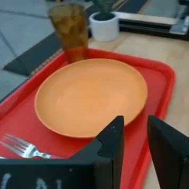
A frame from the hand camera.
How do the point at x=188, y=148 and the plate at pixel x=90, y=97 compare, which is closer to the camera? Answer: The point at x=188, y=148, by the look of it.
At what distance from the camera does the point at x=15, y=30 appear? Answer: About 298.9 cm.
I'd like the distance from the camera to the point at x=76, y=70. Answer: 47.6 cm or so.
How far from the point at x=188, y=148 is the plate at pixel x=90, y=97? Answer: roughly 36.7 cm
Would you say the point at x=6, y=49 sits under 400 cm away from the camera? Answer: Yep.
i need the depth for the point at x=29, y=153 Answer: The point at x=29, y=153 sits about 33.5 cm away.
